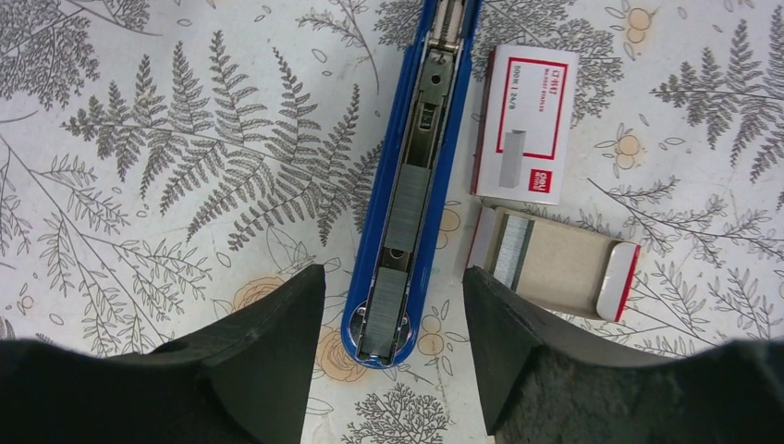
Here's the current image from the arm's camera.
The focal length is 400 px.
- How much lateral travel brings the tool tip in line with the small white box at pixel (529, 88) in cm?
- right by 6.0 cm
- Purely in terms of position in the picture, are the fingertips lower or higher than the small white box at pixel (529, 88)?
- lower
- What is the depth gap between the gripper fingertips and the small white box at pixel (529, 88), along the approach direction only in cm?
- 7.9 cm
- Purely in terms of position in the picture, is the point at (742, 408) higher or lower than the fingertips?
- lower
